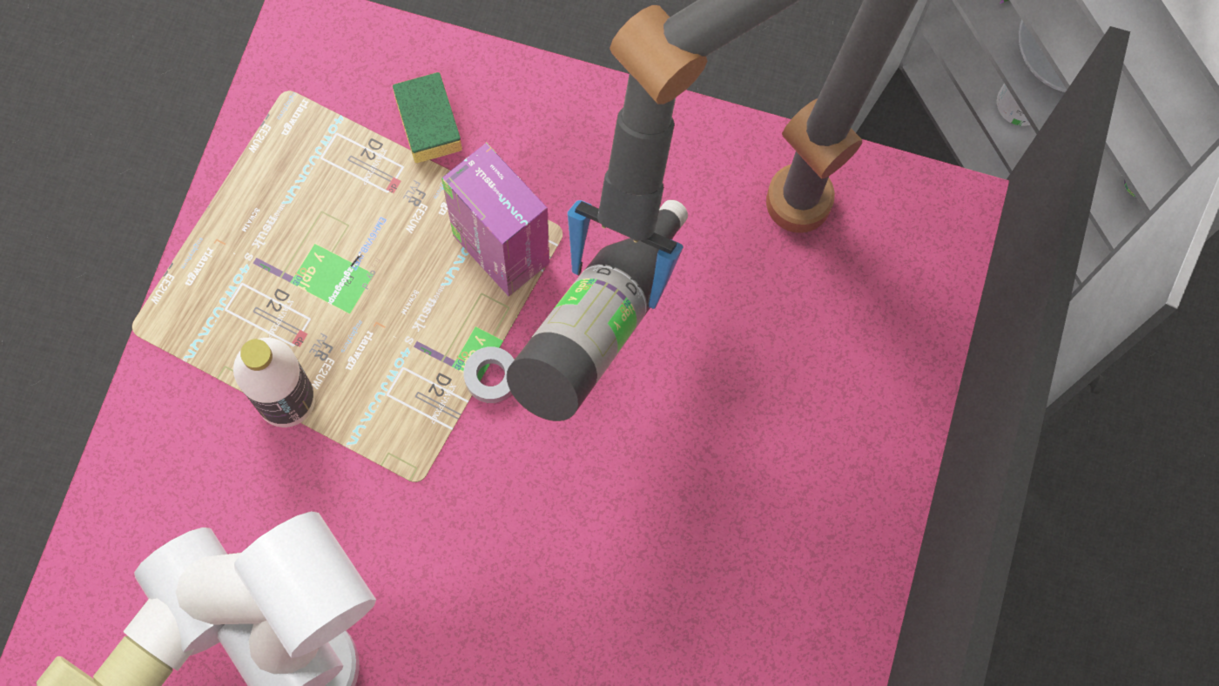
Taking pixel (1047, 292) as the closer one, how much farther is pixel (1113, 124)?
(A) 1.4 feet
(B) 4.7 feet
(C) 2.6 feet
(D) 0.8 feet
C

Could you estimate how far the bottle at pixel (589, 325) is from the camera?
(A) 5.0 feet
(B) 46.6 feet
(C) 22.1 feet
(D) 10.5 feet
A

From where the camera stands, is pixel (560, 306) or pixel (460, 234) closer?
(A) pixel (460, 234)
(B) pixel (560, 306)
B

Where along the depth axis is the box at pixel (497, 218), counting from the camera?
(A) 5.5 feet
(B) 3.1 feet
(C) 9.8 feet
A

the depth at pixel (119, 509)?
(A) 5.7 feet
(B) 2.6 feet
A

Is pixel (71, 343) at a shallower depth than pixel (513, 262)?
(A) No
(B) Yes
A

